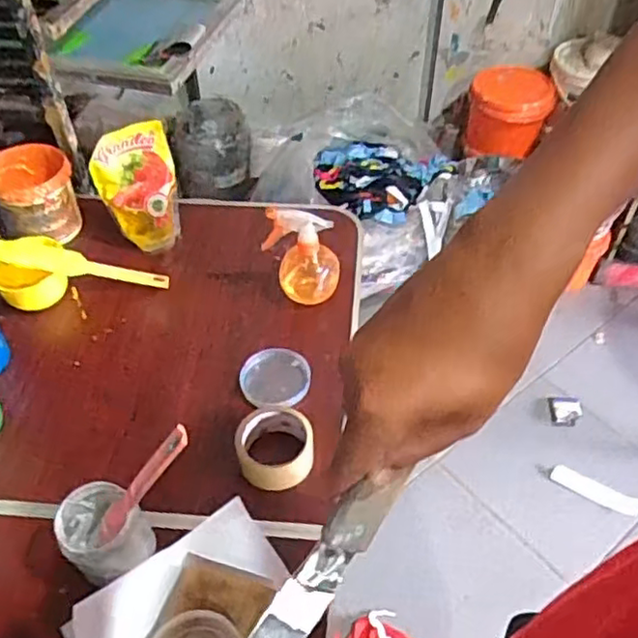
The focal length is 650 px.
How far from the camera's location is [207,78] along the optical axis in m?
2.06

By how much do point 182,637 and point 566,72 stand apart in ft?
5.13

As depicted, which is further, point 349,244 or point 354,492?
point 349,244

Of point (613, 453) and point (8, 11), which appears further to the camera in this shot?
point (613, 453)

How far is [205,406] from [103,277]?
11.18 inches

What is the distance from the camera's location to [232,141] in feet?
6.61

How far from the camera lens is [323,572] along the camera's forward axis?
333 millimetres

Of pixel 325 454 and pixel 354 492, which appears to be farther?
pixel 325 454

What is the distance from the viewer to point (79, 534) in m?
0.71

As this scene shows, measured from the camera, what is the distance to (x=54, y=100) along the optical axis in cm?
125.1

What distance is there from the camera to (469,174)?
1.75 m

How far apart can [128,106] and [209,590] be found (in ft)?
5.44

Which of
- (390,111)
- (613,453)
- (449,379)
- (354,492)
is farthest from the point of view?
(390,111)

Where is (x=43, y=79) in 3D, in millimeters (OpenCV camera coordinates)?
(-514, -445, 1218)

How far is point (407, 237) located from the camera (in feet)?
5.57

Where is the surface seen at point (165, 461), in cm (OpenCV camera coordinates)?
(-14.6, 13.6, 62.0)

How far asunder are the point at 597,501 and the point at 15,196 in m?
1.34

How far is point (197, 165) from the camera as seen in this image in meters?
2.04

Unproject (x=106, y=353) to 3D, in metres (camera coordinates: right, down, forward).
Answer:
(-0.304, 0.049, 0.934)

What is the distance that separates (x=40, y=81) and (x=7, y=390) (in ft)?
2.08

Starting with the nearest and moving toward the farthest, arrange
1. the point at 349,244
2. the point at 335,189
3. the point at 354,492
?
1. the point at 354,492
2. the point at 349,244
3. the point at 335,189

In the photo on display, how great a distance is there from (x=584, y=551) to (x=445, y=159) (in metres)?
1.06

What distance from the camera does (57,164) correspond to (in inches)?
42.42
